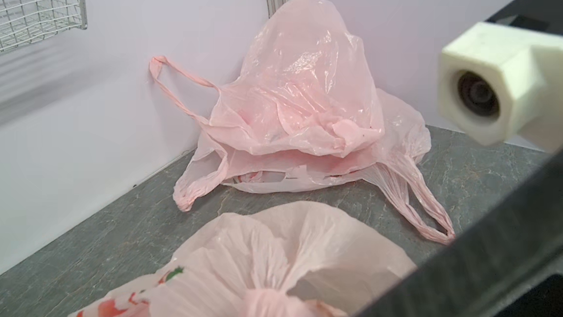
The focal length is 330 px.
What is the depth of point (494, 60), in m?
0.091
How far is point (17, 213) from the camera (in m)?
0.478
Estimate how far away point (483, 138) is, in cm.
10.3
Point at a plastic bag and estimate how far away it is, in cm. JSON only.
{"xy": [353, 134], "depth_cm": 46.1}
